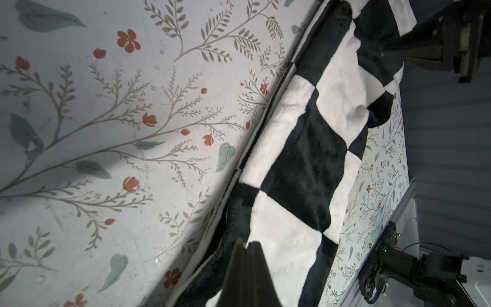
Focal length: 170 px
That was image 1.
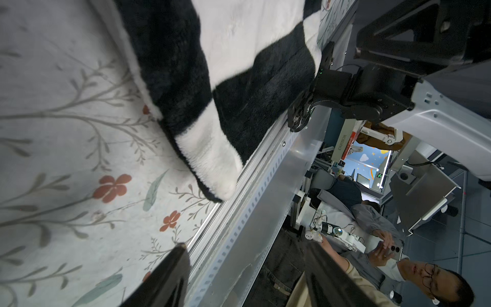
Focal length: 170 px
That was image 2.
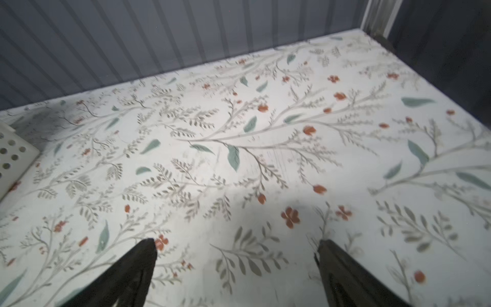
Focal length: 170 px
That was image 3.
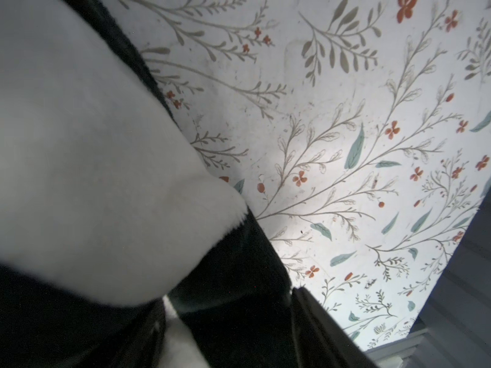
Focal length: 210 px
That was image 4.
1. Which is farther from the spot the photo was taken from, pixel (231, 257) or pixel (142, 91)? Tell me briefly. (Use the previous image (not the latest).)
Pixel (142, 91) lies farther out.
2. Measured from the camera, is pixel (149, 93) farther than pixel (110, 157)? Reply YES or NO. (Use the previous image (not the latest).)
YES
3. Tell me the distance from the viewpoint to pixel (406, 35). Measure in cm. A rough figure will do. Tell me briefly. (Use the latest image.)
About 15 cm from the camera.
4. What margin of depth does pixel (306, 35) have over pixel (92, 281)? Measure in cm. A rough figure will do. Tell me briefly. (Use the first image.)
Depth difference is 10 cm.
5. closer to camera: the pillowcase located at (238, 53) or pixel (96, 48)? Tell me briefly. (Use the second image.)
Pixel (96, 48) is nearer the lens.
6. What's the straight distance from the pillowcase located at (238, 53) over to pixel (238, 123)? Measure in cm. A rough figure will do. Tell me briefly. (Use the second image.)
About 5 cm apart.
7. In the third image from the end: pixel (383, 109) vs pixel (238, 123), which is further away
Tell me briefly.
Pixel (383, 109), I'd say.
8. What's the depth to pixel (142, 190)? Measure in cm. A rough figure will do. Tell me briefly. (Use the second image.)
Roughly 12 cm.
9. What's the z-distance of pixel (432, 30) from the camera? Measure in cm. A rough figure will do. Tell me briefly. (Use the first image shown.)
Depth: 21 cm.
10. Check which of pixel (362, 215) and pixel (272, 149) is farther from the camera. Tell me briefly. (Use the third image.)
Pixel (272, 149), I'd say.
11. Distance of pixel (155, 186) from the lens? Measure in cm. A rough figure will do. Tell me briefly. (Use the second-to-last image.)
About 21 cm.
